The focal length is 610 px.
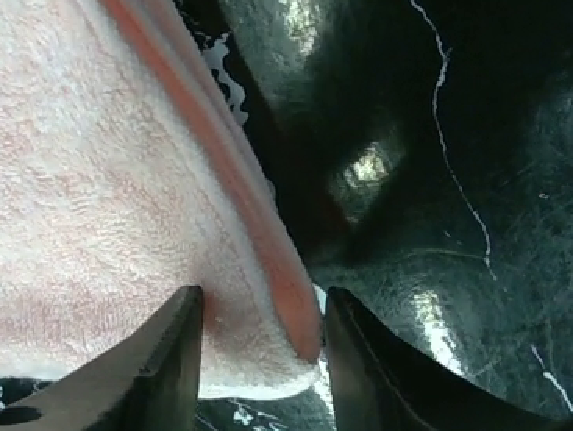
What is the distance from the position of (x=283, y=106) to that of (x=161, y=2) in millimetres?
33

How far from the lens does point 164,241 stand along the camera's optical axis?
14.1cm

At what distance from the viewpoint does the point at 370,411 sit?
3.42 inches

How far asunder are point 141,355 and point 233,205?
0.128ft

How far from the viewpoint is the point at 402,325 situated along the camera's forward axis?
0.527ft

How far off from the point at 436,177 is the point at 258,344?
5.6 centimetres

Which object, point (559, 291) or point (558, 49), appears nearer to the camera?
point (558, 49)

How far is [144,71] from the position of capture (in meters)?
0.113

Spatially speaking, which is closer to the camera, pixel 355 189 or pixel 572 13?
pixel 572 13

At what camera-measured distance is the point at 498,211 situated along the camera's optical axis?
13.1cm

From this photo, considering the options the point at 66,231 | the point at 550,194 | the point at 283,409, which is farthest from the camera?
the point at 283,409

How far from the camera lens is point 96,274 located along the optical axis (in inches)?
6.19

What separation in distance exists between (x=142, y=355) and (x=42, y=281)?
0.080 m

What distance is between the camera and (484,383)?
6.45 inches

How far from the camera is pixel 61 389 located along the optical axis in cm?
8.5

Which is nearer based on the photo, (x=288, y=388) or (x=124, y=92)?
(x=124, y=92)

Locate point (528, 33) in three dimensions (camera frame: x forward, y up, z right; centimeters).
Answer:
(10.8, 3.2, 4.2)

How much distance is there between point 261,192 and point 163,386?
2.03 inches

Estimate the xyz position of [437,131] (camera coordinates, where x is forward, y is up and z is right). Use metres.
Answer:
(0.125, 0.017, 0.031)

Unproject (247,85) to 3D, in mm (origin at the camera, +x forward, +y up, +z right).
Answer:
(132, 28, -9)

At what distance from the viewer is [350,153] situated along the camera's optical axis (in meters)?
0.134

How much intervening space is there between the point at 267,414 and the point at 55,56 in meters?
0.138

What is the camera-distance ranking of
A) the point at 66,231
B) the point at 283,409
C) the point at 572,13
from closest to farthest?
the point at 572,13 < the point at 66,231 < the point at 283,409
